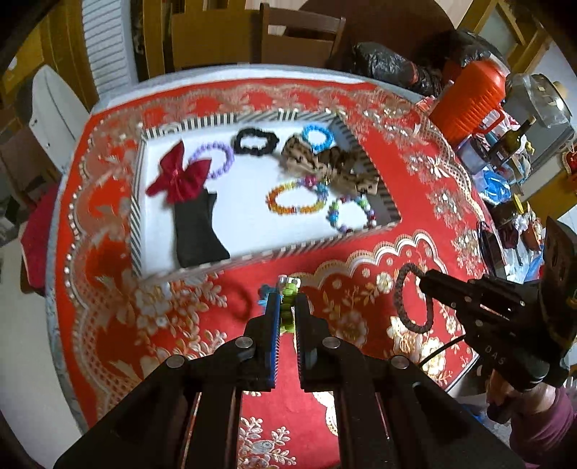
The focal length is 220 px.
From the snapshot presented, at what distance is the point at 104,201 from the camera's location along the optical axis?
23.0 cm

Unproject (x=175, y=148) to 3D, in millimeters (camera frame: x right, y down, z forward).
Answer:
(-150, -125, 248)

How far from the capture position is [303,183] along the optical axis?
0.302 meters

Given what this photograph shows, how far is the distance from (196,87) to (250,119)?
0.684ft

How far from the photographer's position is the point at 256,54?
2.174 ft

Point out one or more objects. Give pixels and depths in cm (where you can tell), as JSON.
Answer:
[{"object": "red bow", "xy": [180, 177], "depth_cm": 22.8}, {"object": "black pouch", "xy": [198, 231], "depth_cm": 21.1}, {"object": "striped-rim tray", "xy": [202, 125], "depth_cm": 28.5}, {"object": "orange jug", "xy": [468, 97]}, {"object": "multicolour spiral bracelet", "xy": [288, 299]}, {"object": "dark blurred band", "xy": [239, 301]}]

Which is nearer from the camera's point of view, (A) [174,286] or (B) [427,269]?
(A) [174,286]

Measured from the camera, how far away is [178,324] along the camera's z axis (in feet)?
0.658

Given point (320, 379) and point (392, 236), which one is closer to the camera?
point (320, 379)

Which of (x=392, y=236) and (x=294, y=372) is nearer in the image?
(x=294, y=372)

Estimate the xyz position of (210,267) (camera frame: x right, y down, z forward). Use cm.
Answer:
(-7.5, 2.4, 20.0)

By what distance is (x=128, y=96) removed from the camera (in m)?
0.327

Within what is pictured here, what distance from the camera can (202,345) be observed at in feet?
0.651

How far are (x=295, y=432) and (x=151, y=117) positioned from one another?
1.751ft

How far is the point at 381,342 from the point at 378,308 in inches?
1.74

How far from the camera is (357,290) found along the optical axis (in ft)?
0.849

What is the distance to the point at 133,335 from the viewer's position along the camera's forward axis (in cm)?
18.2

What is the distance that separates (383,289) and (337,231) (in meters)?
0.099
